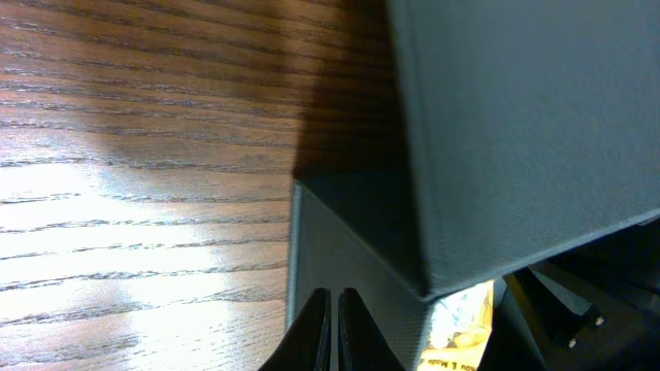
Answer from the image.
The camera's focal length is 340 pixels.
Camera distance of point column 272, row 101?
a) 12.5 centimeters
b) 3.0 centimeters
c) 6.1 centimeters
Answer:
a)
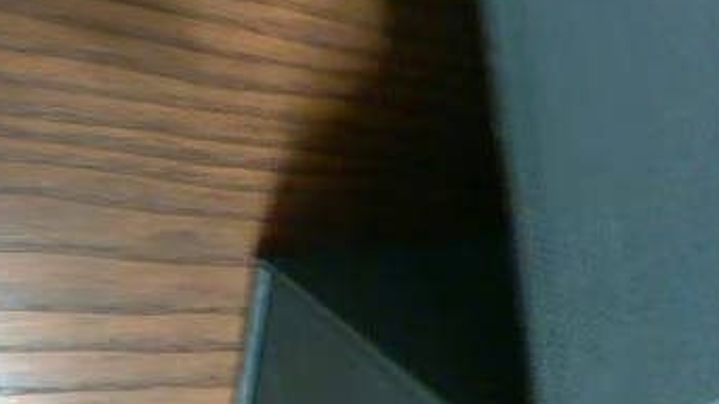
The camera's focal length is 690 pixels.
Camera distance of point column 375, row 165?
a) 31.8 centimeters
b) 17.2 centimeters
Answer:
b)
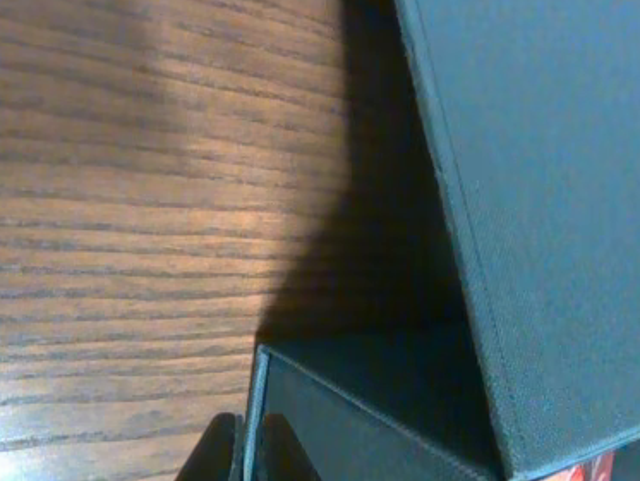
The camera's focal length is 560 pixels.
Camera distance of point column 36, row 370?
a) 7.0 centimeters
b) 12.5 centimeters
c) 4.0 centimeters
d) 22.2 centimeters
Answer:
b)
